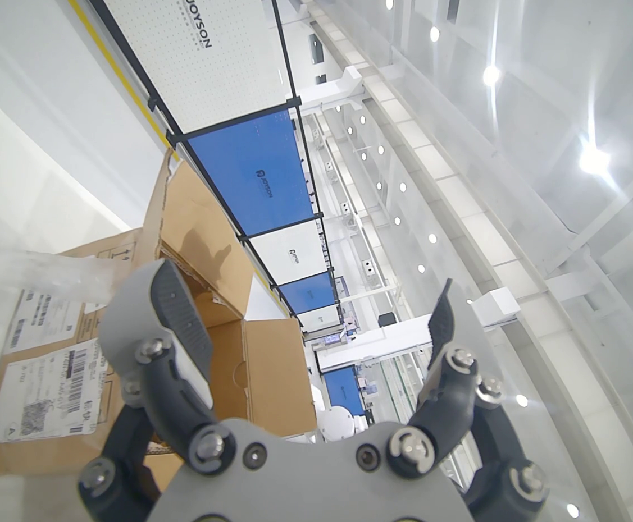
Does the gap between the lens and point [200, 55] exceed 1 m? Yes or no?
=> Yes.
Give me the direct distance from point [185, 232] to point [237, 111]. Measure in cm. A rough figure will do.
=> 228 cm.
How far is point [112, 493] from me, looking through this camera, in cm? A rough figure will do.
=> 6 cm.
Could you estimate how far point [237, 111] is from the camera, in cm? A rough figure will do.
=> 224 cm.
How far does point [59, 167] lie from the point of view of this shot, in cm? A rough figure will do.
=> 39 cm.
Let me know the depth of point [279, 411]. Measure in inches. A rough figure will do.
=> 18 in.
